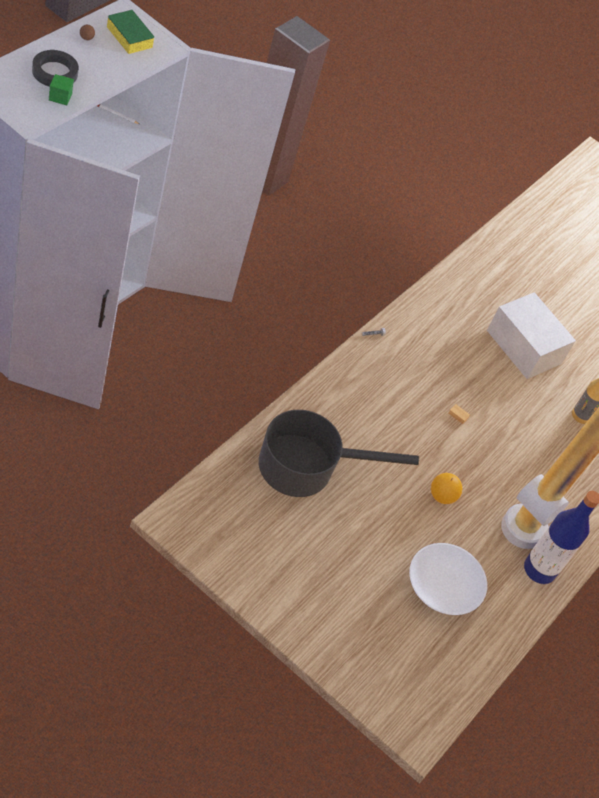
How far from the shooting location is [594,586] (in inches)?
155.03

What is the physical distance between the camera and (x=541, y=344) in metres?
3.196

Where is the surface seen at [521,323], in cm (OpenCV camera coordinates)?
(53.5, -18.3, 322.4)

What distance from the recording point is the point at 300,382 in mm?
3089

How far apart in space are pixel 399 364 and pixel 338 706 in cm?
89.4

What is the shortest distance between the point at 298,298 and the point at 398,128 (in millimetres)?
975

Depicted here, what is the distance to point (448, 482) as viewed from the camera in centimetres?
293.2

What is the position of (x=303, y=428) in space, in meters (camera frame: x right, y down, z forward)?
(0.008, 0.065, 2.971)

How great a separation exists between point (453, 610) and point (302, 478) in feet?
1.383

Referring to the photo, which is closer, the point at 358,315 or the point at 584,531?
the point at 584,531

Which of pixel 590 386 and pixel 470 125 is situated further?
pixel 470 125

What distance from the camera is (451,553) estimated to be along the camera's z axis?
286.9cm

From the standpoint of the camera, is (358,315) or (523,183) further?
(523,183)

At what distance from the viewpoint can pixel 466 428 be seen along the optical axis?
3117mm

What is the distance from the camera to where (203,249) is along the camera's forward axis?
13.409ft

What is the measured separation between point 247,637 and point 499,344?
1044mm

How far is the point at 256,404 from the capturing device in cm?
405.8
